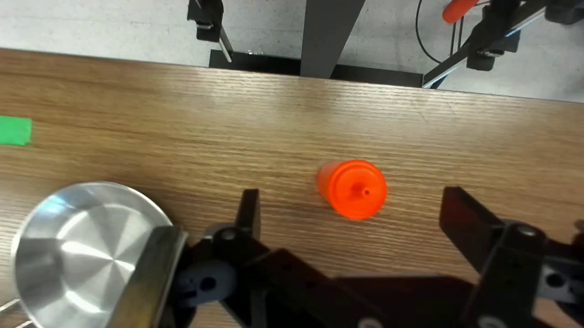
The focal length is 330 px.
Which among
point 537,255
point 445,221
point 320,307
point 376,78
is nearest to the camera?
point 320,307

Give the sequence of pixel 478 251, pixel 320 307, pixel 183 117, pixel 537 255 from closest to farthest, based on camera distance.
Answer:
pixel 320 307
pixel 537 255
pixel 478 251
pixel 183 117

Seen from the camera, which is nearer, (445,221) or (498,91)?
(445,221)

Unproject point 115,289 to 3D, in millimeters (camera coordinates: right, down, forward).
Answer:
(-155, 109, 292)

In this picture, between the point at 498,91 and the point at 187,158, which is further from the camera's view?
the point at 498,91

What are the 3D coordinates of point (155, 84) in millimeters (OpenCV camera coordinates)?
(-120, -70, 290)

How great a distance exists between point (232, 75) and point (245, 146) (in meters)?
0.06

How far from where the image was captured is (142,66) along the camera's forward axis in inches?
11.43

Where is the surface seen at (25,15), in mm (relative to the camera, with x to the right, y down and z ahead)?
(-866, -486, 1081)

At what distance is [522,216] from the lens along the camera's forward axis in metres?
0.29

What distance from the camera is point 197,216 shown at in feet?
0.96

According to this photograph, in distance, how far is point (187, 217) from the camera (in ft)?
0.96

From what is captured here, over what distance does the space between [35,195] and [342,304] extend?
321 mm

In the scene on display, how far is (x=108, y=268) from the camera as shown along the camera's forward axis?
11.48 inches

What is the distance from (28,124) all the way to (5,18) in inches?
45.06

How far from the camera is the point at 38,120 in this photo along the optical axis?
290mm

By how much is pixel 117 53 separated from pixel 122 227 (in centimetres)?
99.2

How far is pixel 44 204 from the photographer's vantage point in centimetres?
27.3

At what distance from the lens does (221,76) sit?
29.1 centimetres

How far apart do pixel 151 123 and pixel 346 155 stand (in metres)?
0.17

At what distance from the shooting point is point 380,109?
0.29m

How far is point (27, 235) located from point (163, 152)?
125 mm

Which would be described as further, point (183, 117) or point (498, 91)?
point (498, 91)
